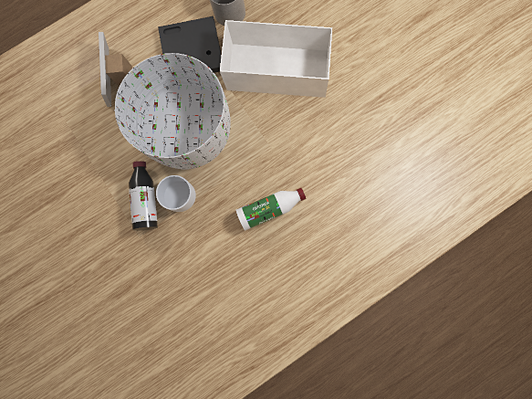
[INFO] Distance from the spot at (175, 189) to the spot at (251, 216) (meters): 0.213
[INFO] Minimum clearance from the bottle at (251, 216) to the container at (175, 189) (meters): 0.108
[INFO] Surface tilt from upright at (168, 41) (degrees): 90
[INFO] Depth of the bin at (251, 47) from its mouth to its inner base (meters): 0.101
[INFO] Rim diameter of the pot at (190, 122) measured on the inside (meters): 0.236
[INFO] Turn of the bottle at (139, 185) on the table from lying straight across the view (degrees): 82
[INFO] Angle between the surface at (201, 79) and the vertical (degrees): 5
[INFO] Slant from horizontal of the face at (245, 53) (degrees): 0
